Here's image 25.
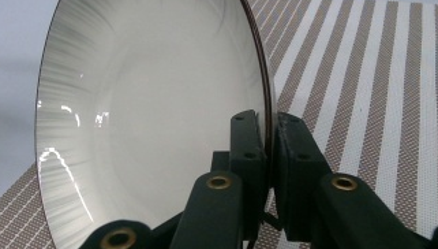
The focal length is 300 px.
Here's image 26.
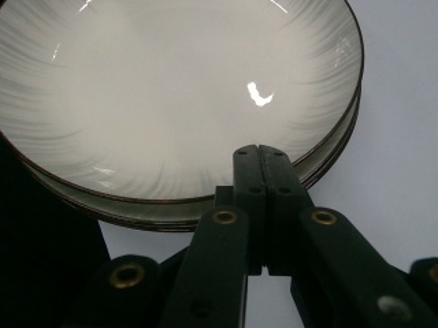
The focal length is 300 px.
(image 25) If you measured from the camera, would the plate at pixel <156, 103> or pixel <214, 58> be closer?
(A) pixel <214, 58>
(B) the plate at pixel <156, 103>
(A) pixel <214, 58>
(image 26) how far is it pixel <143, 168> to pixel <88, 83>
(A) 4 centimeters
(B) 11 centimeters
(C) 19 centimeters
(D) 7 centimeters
(D) 7 centimeters
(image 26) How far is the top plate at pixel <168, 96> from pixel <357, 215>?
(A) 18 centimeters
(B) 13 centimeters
(B) 13 centimeters
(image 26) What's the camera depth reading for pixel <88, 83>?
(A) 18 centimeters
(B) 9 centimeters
(A) 18 centimeters
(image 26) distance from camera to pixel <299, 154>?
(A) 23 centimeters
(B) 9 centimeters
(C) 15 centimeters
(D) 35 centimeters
(C) 15 centimeters
